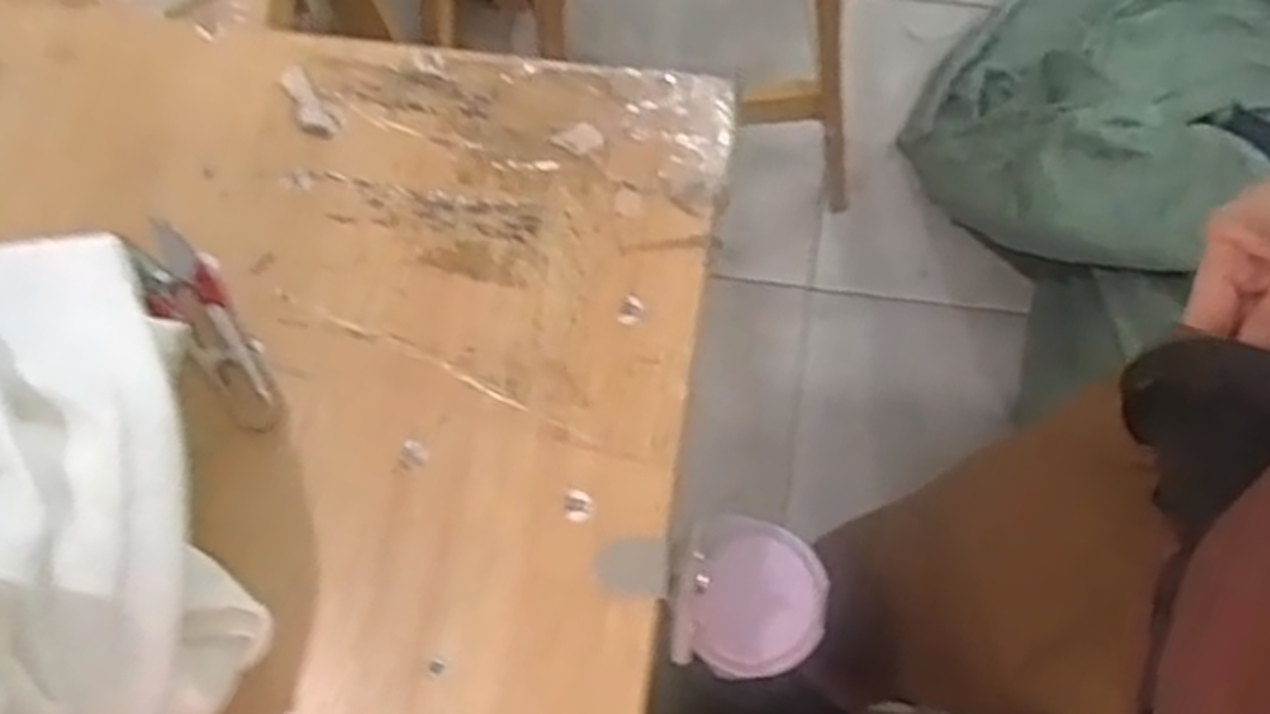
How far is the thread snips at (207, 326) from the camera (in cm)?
44.9
